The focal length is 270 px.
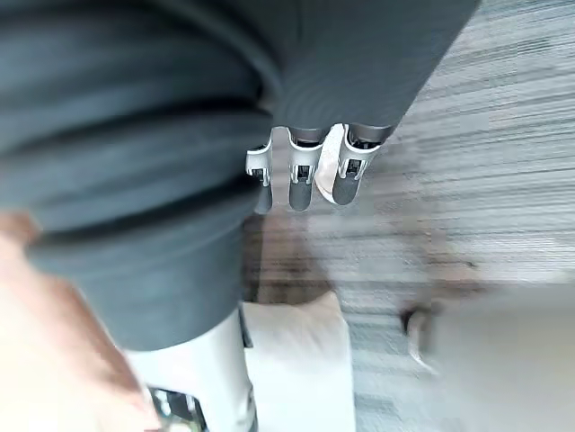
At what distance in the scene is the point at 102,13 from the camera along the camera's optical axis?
0.108 feet

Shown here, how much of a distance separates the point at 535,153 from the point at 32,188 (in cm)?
66.7

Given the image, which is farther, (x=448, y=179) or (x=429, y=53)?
(x=448, y=179)

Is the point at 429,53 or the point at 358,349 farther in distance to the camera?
the point at 358,349

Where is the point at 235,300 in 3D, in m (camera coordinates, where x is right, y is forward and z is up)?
(-0.011, 0.067, -0.018)

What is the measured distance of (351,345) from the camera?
1.679ft

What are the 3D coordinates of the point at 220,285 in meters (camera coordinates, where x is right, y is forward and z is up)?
(-0.013, 0.062, -0.013)

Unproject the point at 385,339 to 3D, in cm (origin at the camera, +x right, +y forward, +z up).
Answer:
(19.2, 49.5, -20.5)

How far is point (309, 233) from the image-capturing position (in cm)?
59.9

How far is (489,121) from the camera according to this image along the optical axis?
519 mm

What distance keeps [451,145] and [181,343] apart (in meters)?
0.624

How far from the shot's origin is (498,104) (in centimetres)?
51.9

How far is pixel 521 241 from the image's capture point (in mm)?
459

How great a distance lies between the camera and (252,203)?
64 millimetres

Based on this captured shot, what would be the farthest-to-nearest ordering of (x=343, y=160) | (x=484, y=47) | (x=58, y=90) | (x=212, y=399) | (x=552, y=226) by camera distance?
(x=484, y=47) > (x=552, y=226) > (x=343, y=160) > (x=212, y=399) > (x=58, y=90)

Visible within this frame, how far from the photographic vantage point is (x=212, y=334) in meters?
0.061

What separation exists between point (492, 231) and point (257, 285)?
0.463m

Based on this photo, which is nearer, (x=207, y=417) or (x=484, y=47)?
(x=207, y=417)

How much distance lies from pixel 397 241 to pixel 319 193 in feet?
0.639

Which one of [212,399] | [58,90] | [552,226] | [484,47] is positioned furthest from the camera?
[484,47]

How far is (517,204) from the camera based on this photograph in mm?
472

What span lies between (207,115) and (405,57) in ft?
0.167

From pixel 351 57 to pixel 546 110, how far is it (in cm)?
65.3
